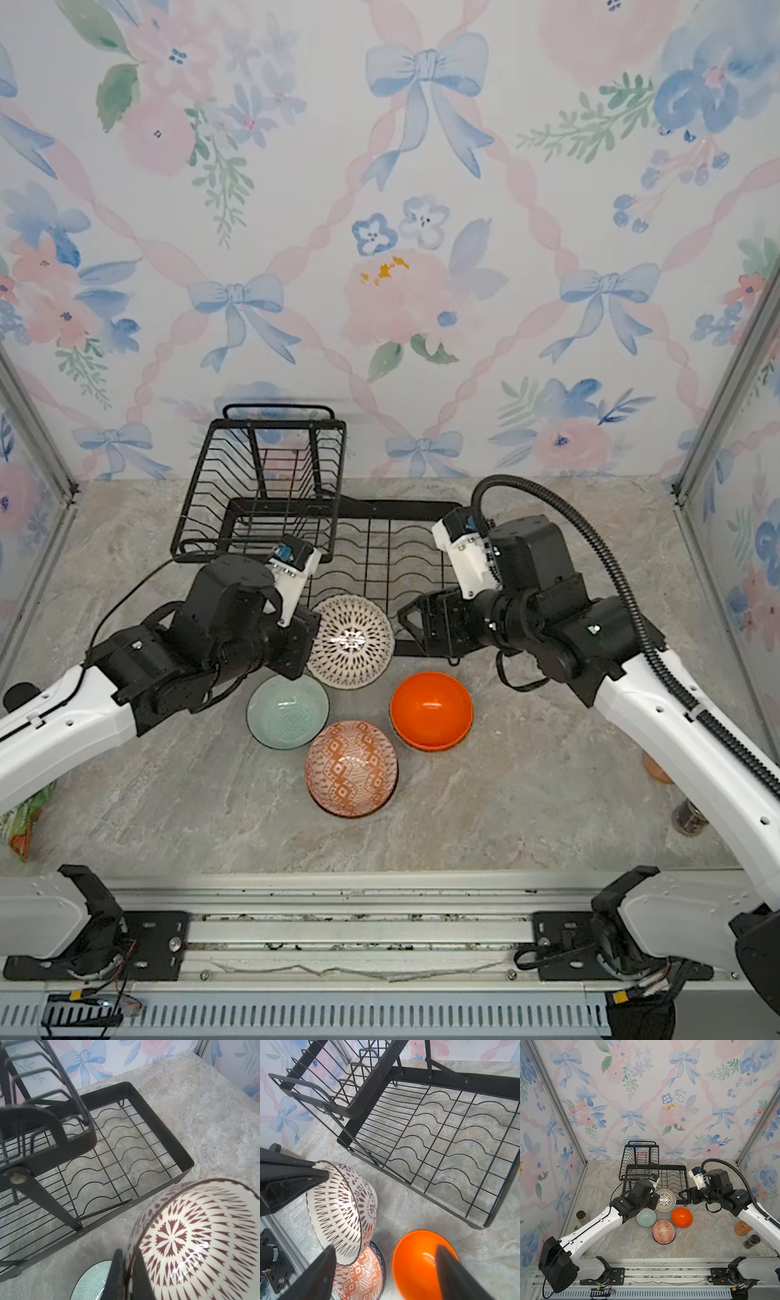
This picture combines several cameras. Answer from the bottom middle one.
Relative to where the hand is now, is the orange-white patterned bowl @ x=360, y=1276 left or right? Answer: left
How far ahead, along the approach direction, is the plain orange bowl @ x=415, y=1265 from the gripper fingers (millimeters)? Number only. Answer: 112
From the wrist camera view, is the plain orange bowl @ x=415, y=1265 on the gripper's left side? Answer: No
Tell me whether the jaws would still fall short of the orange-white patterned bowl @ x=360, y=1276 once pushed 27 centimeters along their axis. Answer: No
